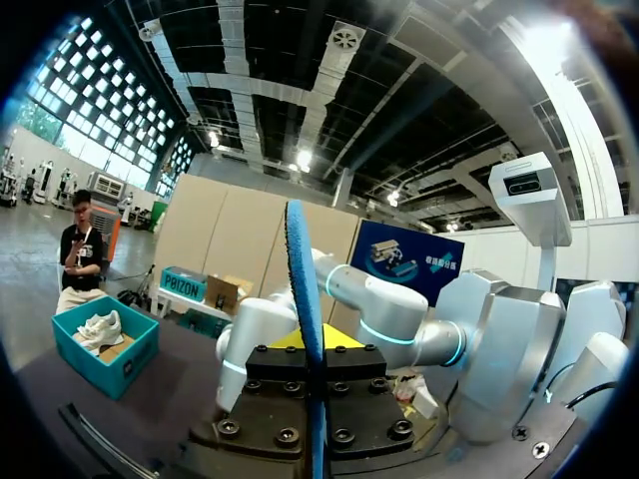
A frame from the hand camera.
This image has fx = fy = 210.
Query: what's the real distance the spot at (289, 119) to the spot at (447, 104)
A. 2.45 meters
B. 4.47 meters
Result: B
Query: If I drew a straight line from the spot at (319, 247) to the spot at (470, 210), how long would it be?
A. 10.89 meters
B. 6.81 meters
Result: B
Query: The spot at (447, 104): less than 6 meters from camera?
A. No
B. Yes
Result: B
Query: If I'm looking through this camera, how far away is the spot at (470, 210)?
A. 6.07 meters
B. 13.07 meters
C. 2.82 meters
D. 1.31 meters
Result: A
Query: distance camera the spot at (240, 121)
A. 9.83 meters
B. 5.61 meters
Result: B
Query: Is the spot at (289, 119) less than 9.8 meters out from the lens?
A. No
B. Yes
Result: B
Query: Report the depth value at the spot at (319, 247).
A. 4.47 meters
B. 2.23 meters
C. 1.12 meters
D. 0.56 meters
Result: B
